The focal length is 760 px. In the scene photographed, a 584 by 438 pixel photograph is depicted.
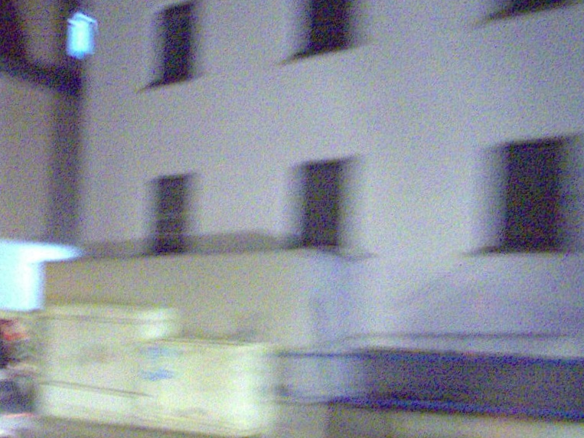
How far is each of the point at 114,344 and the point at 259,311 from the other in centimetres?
198

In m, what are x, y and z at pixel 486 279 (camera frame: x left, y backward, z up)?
(-2.49, -11.02, -0.82)

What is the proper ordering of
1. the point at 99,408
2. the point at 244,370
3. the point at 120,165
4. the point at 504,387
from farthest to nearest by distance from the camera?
the point at 120,165 > the point at 504,387 > the point at 99,408 > the point at 244,370

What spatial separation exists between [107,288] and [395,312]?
14.1 ft

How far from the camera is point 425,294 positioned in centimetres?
1135

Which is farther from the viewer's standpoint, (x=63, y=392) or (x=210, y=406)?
(x=63, y=392)

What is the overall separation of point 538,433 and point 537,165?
4.19 metres

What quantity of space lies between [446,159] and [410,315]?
2127 millimetres

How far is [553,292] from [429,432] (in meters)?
3.01

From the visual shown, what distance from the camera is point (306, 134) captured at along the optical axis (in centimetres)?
1248

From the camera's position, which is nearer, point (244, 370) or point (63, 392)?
point (244, 370)

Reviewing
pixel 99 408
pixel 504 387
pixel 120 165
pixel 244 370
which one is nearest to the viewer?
pixel 244 370

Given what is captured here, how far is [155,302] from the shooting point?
11.2 meters

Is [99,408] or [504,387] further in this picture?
[504,387]

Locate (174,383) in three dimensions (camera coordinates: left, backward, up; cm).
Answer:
(144, -945, -200)

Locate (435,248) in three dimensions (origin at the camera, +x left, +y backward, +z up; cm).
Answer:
(-192, -1137, -42)

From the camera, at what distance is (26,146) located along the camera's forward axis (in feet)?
55.7

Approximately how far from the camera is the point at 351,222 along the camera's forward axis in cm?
1224

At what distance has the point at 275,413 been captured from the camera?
938cm

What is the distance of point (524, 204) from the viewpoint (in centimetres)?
1124

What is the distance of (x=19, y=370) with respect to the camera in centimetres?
802

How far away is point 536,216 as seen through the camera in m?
11.1

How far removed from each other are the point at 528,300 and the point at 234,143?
5.07 m
